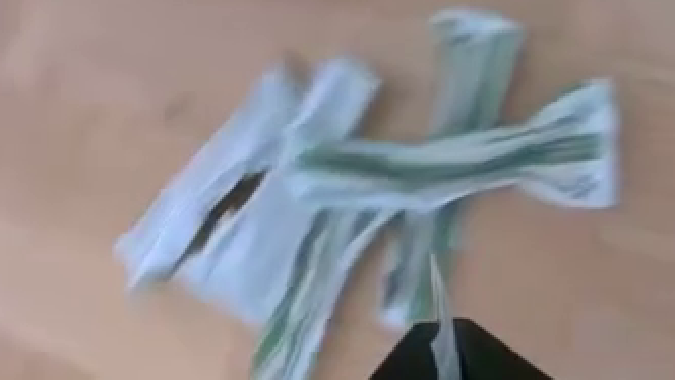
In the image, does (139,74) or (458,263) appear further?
(139,74)

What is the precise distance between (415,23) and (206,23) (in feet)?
0.21

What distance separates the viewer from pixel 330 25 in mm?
189

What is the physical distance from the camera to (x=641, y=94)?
15.9cm

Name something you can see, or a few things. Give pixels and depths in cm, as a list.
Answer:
- thin packet (438, 342): 9.3 cm

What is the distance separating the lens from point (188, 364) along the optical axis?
219 millimetres

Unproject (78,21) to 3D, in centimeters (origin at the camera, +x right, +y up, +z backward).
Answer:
(-8.4, 5.5, -22.3)

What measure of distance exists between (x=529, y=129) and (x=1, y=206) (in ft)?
0.62

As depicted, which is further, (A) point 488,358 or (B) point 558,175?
(B) point 558,175

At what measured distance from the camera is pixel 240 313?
0.21m

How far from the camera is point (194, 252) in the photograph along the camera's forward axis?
0.678 feet

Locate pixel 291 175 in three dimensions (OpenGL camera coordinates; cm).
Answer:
(-1.3, 0.4, -19.0)

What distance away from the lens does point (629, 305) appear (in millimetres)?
164

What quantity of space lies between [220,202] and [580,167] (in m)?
0.10

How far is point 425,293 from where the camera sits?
7.17 inches

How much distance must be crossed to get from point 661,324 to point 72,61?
19.7cm

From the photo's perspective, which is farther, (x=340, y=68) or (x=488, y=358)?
(x=340, y=68)

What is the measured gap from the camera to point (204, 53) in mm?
205
